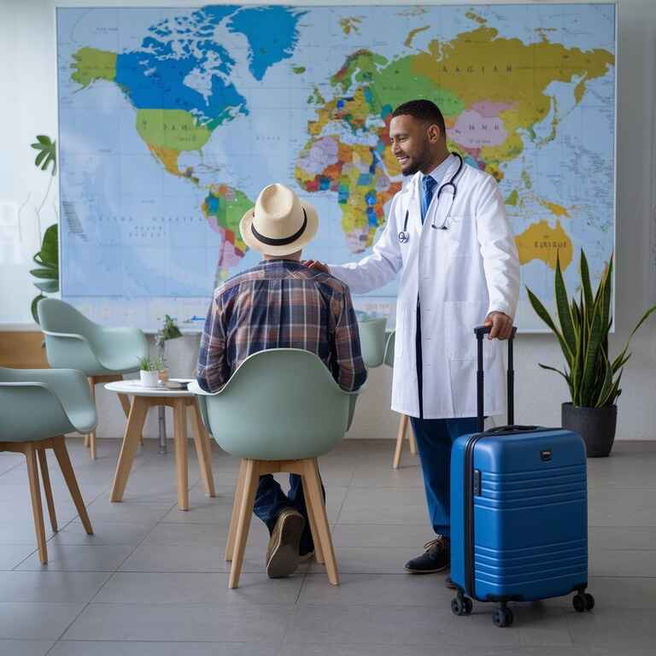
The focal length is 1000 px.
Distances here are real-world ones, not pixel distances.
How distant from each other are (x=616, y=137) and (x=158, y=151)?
281 cm

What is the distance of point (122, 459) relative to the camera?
15.5 ft

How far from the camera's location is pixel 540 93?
609 cm

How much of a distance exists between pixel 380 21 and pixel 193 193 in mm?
1562

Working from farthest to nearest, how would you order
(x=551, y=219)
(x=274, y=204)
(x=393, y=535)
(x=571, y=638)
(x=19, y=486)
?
(x=551, y=219)
(x=19, y=486)
(x=393, y=535)
(x=274, y=204)
(x=571, y=638)

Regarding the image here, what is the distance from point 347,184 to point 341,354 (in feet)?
9.97

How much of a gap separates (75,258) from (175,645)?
3.88 m

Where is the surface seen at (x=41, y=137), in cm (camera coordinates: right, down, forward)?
(-186, -123, 652)

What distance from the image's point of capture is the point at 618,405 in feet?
20.8

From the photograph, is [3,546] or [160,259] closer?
[3,546]

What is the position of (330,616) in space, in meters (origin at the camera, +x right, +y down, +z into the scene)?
(0.01, 0.89, 3.11)

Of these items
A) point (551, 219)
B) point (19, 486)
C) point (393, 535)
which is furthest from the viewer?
point (551, 219)

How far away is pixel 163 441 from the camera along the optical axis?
19.7 ft

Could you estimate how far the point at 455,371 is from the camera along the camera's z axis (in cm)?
345

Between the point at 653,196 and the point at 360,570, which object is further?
the point at 653,196

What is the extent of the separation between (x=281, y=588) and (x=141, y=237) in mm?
3423

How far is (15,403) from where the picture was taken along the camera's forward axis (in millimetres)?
3545

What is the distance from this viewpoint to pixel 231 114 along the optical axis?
20.5 ft

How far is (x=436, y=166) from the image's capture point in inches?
139

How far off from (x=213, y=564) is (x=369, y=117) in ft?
11.1

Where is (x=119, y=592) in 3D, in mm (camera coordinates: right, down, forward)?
(-700, 886, 3365)

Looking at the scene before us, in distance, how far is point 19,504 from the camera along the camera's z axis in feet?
15.4

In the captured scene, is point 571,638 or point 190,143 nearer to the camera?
point 571,638
